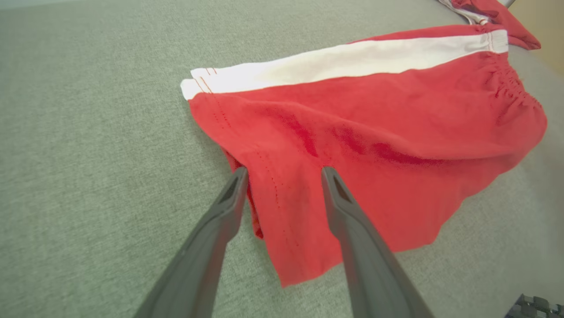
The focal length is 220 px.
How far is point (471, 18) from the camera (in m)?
0.384
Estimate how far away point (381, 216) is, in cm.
15.3
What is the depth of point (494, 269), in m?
0.170
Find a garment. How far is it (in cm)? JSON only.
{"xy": [361, 145], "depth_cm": 16.0}
